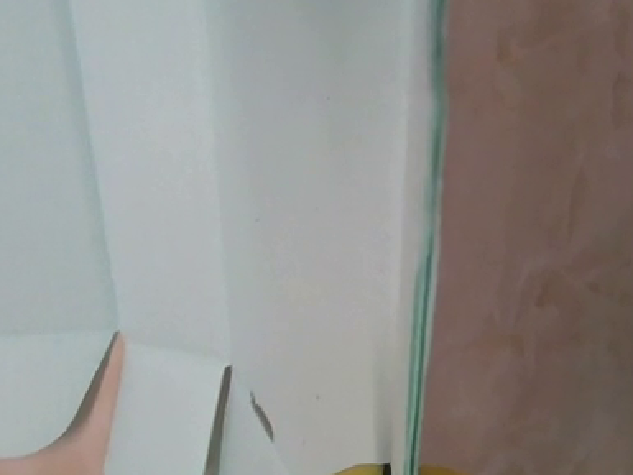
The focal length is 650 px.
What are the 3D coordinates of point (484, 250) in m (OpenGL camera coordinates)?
(0.058, -0.005, -0.220)

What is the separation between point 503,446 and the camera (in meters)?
0.228

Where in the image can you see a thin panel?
[418, 189]

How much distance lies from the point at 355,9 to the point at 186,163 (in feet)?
0.230

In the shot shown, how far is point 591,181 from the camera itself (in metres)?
0.219

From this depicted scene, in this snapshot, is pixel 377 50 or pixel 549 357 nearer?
pixel 377 50

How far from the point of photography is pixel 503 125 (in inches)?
8.48

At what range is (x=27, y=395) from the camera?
214 millimetres

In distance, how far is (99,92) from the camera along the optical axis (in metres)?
0.201

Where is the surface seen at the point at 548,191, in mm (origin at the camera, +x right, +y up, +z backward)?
(81, 16, -219)

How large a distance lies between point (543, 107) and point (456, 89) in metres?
0.031

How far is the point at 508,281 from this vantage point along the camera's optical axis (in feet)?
0.727

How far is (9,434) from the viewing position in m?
0.216

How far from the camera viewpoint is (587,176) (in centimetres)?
21.9

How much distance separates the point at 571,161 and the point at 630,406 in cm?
9.6

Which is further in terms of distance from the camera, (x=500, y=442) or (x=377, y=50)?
(x=500, y=442)

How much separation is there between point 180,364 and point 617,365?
156 millimetres

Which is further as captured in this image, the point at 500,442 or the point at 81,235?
the point at 500,442
